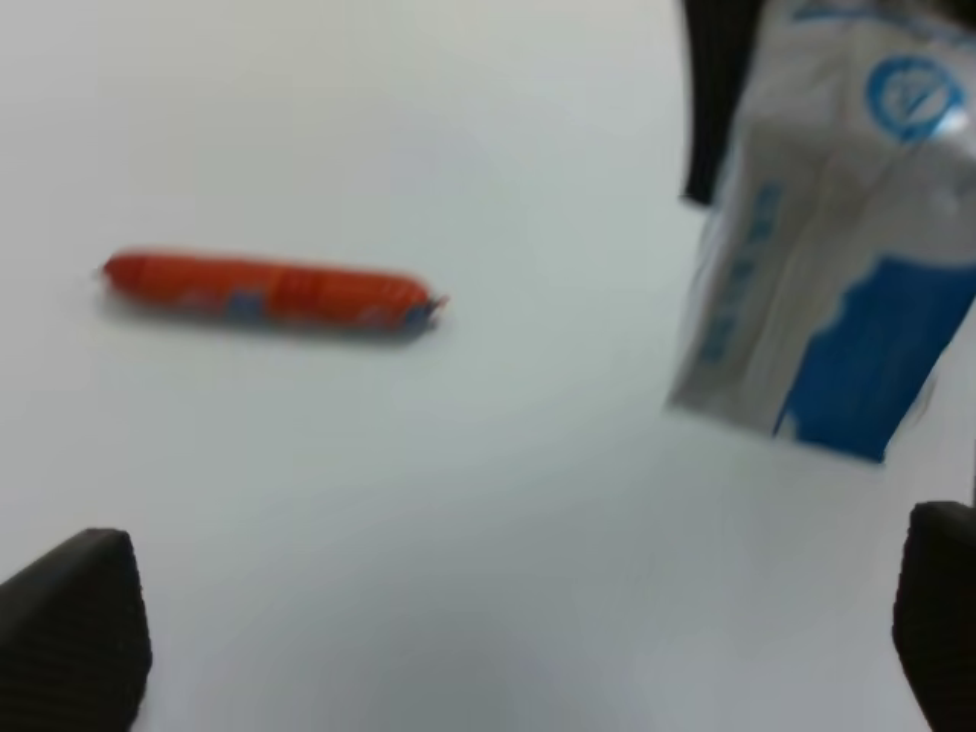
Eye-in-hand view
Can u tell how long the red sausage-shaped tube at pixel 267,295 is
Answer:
166 mm
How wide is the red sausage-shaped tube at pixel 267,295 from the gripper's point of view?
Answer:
29 mm
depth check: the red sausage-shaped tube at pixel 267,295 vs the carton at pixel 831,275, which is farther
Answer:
the red sausage-shaped tube
